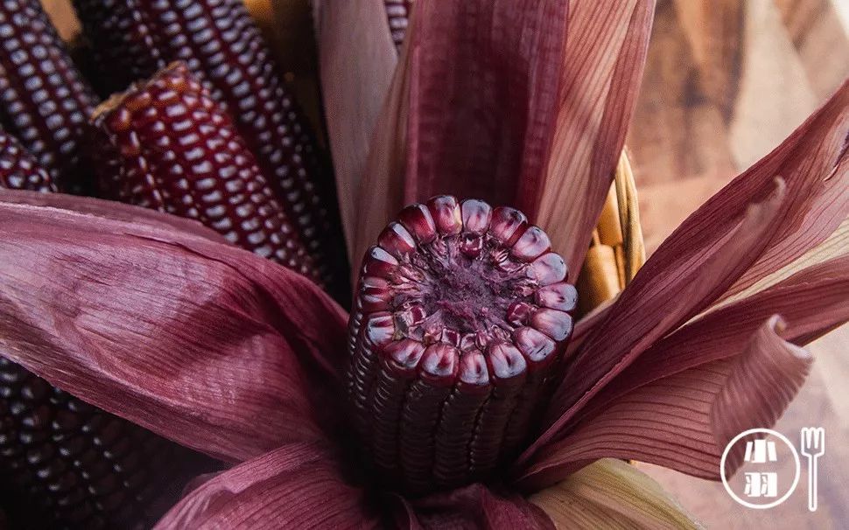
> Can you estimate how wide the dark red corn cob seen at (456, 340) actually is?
4.4 cm
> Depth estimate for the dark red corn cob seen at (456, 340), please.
24.1 cm
